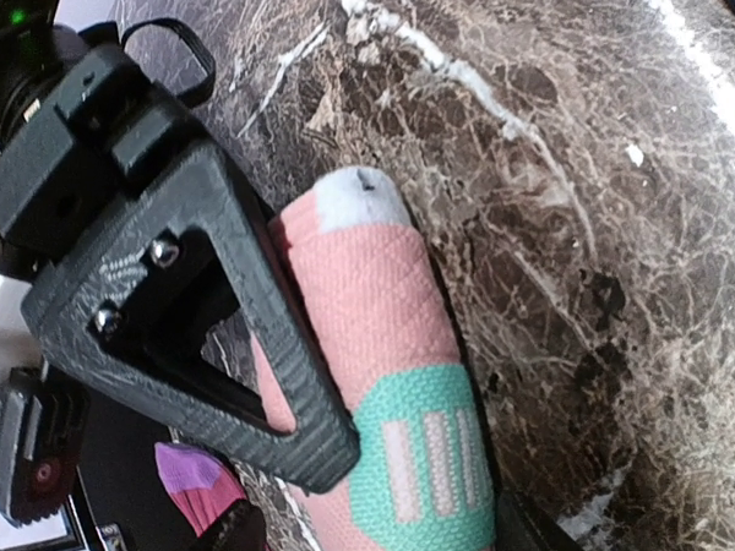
Is the pink sock at [202, 489] found to the left or right of the salmon-pink sock at [407, 521] in this wrist-cam image?
1: left 2: right
1
Thinking about the pink sock at [202, 489], would the salmon-pink sock at [407, 521] need to go farther away from the camera or closer to the camera to end up in the same spot?
1: closer 2: farther
2
